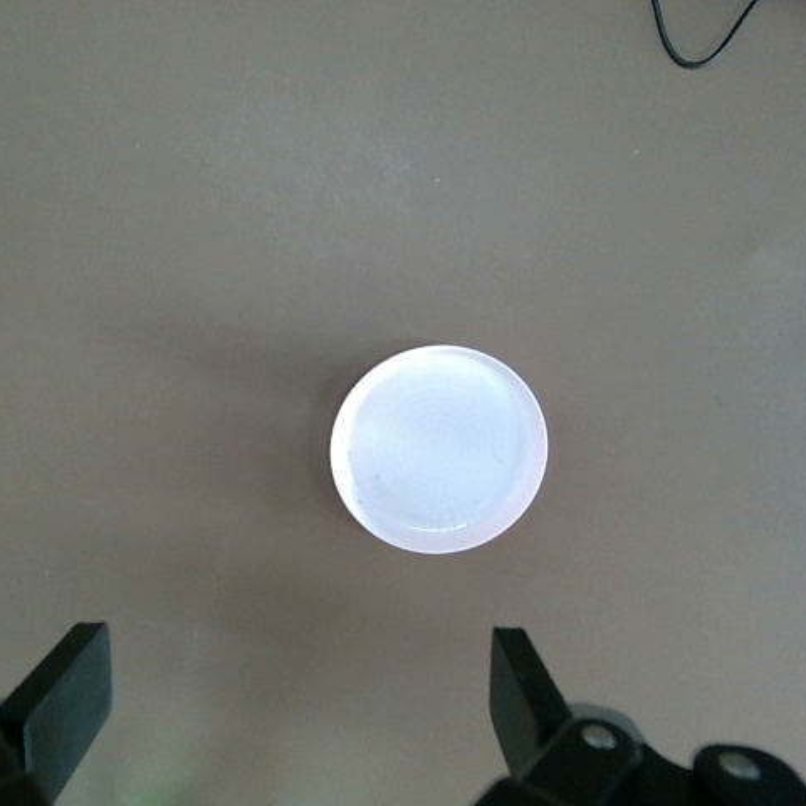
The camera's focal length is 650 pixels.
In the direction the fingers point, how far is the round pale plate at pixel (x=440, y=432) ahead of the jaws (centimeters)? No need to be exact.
~40 centimeters
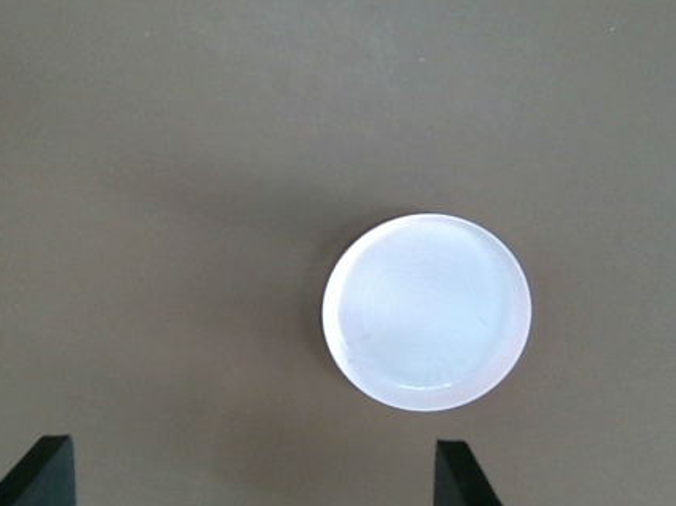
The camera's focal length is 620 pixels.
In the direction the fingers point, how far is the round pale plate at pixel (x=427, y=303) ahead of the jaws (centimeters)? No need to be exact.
~39 centimeters
